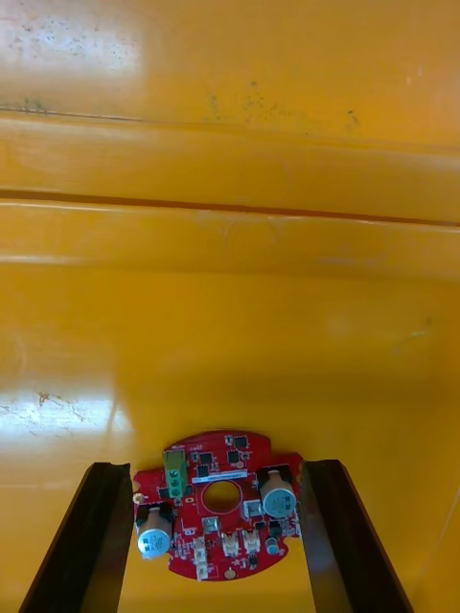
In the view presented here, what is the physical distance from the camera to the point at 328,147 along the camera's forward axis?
5.59 inches

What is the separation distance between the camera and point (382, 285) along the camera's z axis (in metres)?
0.167

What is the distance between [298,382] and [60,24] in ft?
0.557

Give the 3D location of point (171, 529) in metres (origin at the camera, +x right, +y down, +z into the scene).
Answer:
(-0.024, 0.114, 0.183)

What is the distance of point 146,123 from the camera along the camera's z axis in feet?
0.443

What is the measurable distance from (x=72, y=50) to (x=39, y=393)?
140mm

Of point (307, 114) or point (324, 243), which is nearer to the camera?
point (324, 243)

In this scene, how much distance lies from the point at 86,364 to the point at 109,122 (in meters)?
0.101

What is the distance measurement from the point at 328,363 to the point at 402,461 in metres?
0.082

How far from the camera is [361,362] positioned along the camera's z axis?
0.180 metres

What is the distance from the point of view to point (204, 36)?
12.7 cm

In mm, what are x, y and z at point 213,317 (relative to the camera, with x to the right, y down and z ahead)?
(-3, 9, 166)

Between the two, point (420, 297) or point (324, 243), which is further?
point (420, 297)

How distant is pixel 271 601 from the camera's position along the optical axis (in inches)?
9.44

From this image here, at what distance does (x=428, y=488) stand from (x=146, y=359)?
181 mm

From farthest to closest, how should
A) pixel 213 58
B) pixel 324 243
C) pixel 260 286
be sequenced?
1. pixel 260 286
2. pixel 213 58
3. pixel 324 243

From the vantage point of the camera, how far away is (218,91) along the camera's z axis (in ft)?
0.439

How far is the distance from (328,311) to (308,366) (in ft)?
0.094

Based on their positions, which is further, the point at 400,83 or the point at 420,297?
the point at 420,297

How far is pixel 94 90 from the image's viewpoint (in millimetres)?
130

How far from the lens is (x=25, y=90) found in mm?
129

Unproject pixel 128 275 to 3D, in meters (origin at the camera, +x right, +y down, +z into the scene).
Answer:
(-0.038, -0.009, 0.156)

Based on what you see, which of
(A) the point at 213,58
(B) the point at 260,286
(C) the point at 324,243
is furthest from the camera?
(B) the point at 260,286
